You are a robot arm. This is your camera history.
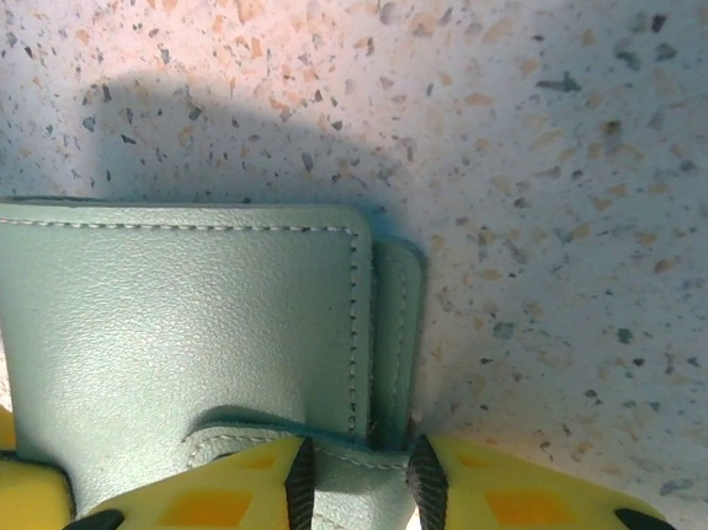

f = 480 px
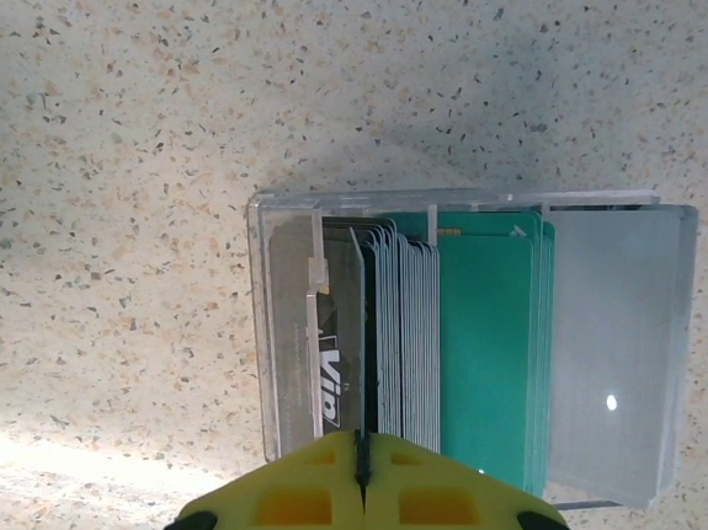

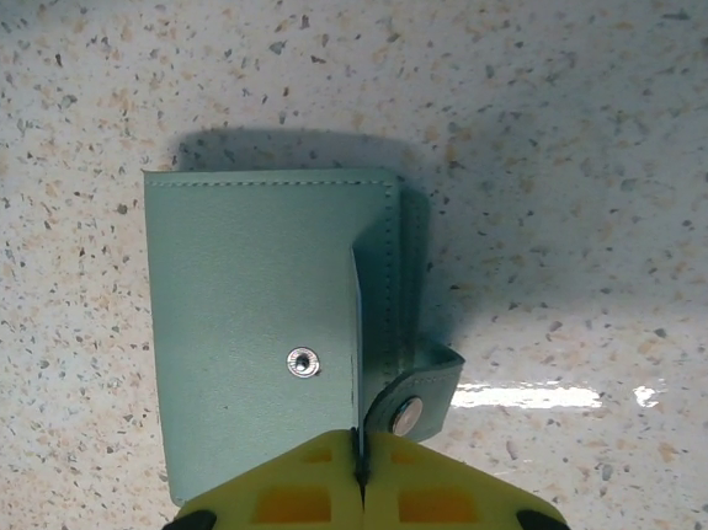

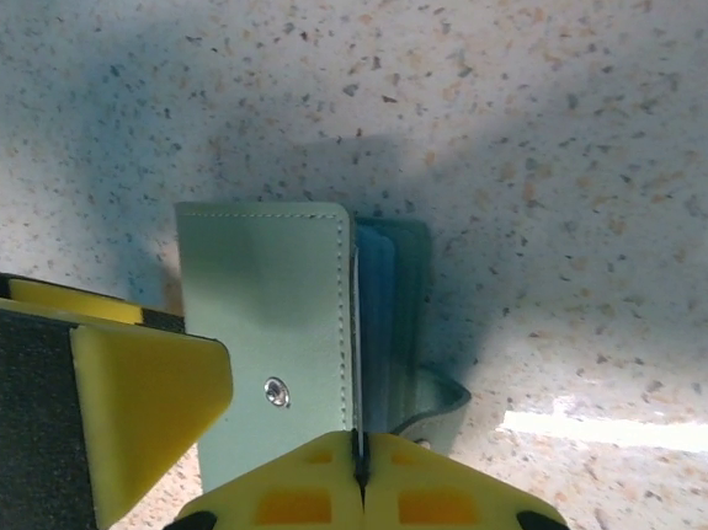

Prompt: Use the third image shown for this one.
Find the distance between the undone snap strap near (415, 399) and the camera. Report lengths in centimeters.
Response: Approx. 11.8 cm

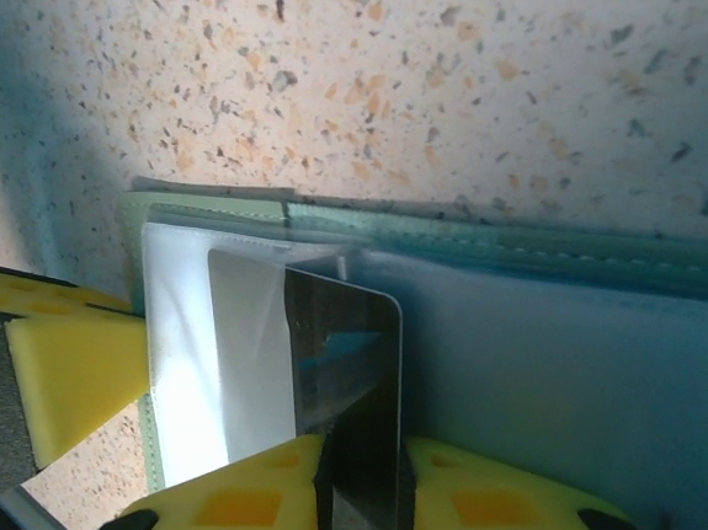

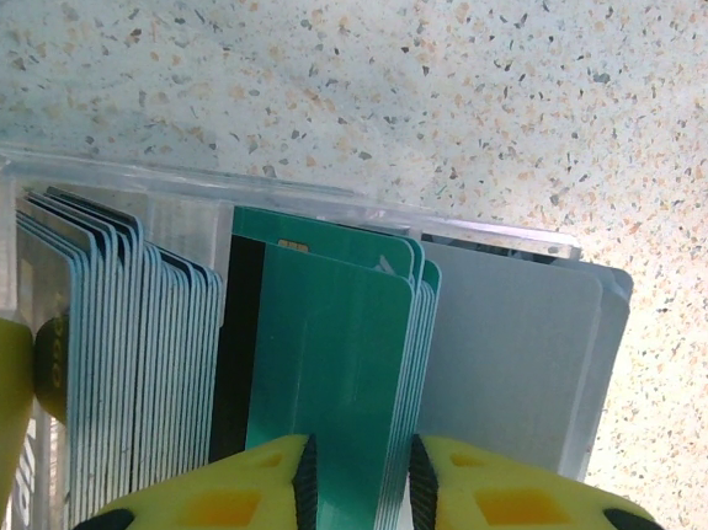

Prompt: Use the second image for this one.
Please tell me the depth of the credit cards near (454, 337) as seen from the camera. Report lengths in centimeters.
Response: Approx. 14.4 cm

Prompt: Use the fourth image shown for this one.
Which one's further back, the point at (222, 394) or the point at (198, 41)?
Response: The point at (198, 41)

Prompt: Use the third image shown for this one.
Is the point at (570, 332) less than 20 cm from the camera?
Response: Yes

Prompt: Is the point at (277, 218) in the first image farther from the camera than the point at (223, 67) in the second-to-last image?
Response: No

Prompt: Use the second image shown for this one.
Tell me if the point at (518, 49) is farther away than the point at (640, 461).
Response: Yes

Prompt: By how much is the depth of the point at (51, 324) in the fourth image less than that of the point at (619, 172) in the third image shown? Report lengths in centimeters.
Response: 4.2 cm

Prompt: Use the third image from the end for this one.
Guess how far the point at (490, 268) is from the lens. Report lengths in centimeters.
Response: Approx. 12.4 cm

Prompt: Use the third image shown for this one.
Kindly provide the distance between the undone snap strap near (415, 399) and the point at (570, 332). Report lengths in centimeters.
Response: Approx. 4.8 cm

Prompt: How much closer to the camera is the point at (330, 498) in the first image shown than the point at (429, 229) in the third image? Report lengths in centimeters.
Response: 4.1 cm

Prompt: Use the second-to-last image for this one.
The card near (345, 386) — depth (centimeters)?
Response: Approx. 9.0 cm

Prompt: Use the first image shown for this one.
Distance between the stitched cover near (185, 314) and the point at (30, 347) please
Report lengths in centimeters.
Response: Approx. 3.4 cm

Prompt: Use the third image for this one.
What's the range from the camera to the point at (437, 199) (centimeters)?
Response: Approx. 13.1 cm

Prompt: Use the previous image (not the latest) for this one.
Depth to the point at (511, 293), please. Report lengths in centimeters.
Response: Approx. 7.1 cm

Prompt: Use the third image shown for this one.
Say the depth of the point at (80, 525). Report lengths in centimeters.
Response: Approx. 18.9 cm

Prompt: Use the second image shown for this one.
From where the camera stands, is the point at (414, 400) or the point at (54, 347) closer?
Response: The point at (414, 400)

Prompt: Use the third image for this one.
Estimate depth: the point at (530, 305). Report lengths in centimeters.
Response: Approx. 13.1 cm

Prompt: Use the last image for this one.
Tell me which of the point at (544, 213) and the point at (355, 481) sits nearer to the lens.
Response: The point at (355, 481)

